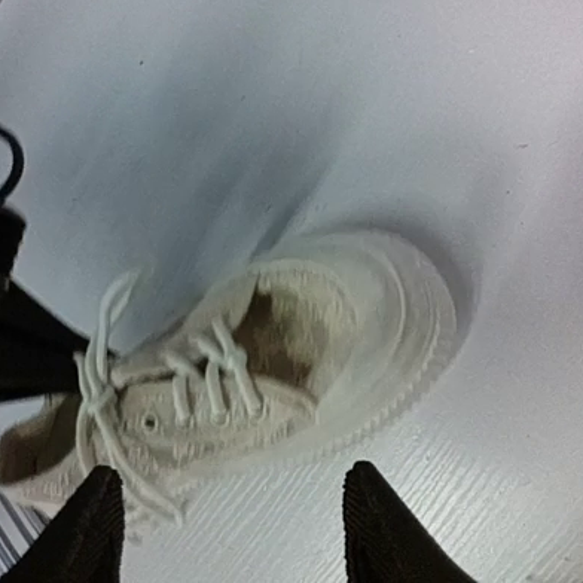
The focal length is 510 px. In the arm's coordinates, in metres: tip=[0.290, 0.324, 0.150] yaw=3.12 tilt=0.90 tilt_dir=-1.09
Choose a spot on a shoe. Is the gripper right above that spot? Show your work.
Shoe: pixel (299, 356)
Where the gripper would land: (411, 417)
Offset right in the picture ≈ -0.042 m
Offset up in the picture ≈ 0.032 m
Picture right, in the arm's axes = (cos(yaw), sin(yaw)) = (cos(3.12), sin(3.12)) = (-1.000, 0.022)
Picture up, in the arm's axes = (-sin(yaw), cos(yaw)) = (-0.022, -1.000)
Move = offset right × picture right + offset up × picture up = -0.042 × (-1.000, 0.022) + 0.032 × (-0.022, -1.000) = (0.041, -0.033) m
Target = tip + move = (0.290, 0.324) + (0.041, -0.033) = (0.331, 0.291) m
Length of the move = √(0.041² + (-0.033)²) = 0.053 m
Lined up (within 0.02 m)? 0.053 ≥ 0.02, so no
